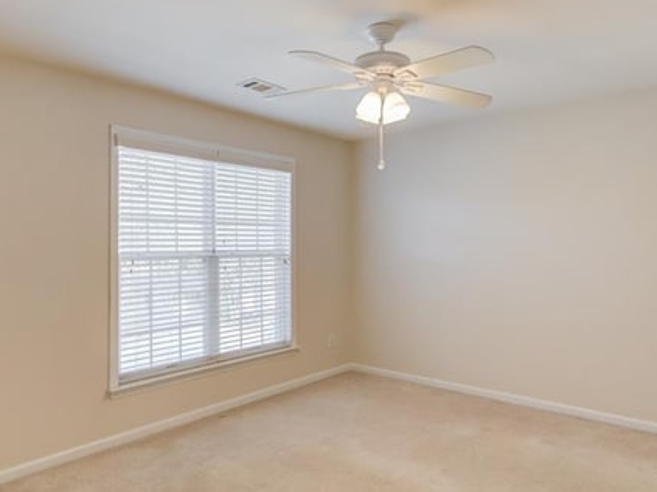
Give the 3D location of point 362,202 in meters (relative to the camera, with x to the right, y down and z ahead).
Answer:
(0.35, -0.44, 5.09)

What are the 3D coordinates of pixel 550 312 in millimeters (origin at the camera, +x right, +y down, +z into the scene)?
(1721, 517, 3831)

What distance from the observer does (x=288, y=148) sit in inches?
177

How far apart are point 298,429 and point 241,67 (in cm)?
241

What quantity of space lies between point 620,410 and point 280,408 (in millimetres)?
2488

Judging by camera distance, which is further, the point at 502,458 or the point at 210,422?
the point at 210,422

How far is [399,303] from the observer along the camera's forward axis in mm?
4812

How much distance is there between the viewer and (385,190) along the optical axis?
16.1ft

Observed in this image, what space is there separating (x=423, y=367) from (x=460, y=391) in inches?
16.8

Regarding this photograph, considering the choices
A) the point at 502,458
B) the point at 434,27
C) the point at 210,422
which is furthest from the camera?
the point at 210,422

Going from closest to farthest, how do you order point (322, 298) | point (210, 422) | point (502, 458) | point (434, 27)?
point (434, 27), point (502, 458), point (210, 422), point (322, 298)

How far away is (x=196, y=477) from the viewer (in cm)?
284

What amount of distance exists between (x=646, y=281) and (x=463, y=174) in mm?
1643

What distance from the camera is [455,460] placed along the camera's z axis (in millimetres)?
2981

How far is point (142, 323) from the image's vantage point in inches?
137

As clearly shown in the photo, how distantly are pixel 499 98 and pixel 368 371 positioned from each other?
9.37ft

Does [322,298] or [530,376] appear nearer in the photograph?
[530,376]

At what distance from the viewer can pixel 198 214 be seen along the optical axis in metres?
3.81

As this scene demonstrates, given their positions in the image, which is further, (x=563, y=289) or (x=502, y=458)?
(x=563, y=289)

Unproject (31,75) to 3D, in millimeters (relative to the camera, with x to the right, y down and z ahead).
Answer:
(-1686, -975, 2974)

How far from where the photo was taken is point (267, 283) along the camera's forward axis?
4.38 metres

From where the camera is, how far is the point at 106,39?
2.64 m

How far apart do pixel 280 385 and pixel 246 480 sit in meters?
1.66
